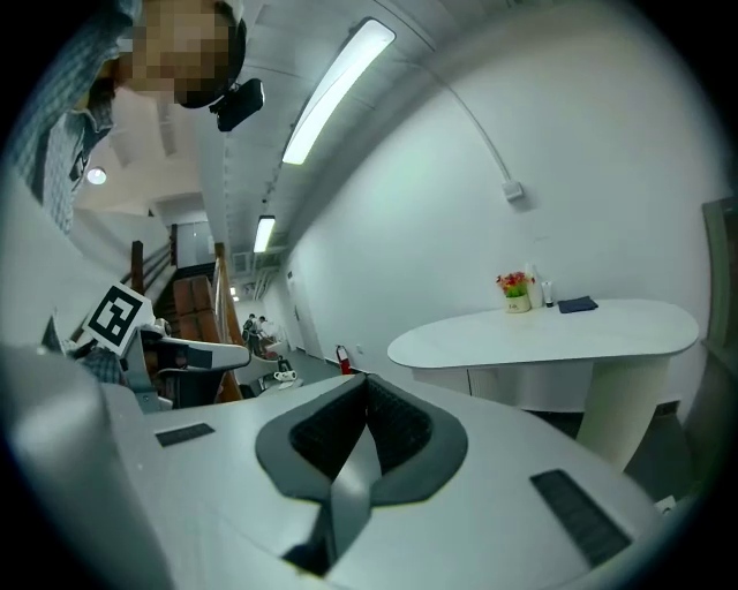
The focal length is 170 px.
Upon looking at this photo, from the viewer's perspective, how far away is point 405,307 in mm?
1324

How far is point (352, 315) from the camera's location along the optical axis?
1929mm

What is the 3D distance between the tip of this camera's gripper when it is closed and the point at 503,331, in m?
0.69

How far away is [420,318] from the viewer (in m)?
1.23

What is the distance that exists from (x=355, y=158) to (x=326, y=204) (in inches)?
26.31

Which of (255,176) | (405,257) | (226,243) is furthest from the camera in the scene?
(226,243)

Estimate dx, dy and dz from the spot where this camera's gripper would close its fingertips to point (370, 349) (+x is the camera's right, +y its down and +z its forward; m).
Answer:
(0.011, 0.570, 1.690)

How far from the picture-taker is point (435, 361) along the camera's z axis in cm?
53.8

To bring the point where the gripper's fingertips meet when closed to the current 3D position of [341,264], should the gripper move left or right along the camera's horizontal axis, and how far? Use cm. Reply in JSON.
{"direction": "left", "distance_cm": 30.4}

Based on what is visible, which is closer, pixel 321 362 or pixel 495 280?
pixel 495 280

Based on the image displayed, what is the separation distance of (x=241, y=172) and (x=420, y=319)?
87.83 inches

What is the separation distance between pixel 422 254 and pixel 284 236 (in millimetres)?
3100

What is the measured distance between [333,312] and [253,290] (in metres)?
3.58

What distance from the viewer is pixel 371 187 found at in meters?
1.31

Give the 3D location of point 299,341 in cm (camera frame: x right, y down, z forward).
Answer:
(-174.0, 123.9, 400.9)

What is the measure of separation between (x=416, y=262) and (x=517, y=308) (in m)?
0.67

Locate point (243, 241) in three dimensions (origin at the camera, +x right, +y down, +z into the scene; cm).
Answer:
(-236.1, -93.0, 277.9)

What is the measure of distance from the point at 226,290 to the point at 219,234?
0.82 metres

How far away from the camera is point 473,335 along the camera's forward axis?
628 millimetres

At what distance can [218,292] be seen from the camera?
120.9cm

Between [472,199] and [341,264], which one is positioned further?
[341,264]

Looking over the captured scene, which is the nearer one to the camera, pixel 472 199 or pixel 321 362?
pixel 472 199

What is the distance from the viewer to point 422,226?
106.6 cm

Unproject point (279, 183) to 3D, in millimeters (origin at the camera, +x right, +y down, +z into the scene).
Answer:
(-1090, -1293, 1766)

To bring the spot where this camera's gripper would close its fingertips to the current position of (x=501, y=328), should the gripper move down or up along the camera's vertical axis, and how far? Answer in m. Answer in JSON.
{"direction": "down", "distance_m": 0.098}

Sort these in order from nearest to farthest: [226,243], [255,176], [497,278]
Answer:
[497,278], [255,176], [226,243]

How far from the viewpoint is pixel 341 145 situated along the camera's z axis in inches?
58.01
